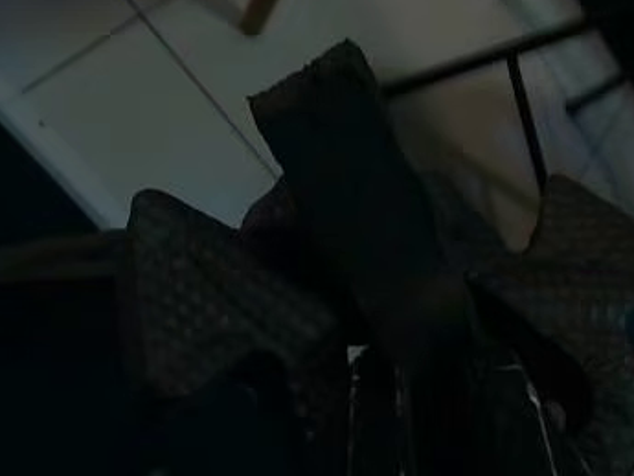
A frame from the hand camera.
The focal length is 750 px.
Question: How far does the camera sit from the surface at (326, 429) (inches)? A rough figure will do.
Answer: 3

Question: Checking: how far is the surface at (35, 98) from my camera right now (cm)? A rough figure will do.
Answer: 76

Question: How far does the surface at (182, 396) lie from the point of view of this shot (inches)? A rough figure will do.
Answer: 4

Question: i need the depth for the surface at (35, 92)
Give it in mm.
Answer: 762

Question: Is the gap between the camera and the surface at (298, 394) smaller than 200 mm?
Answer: Yes.

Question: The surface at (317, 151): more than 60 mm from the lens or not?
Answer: Yes.

